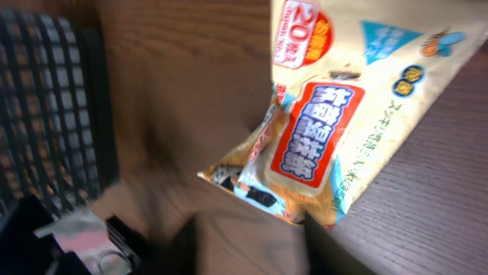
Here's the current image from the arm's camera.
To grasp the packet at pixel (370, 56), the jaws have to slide right.
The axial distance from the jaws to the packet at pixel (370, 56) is 3.4 in.
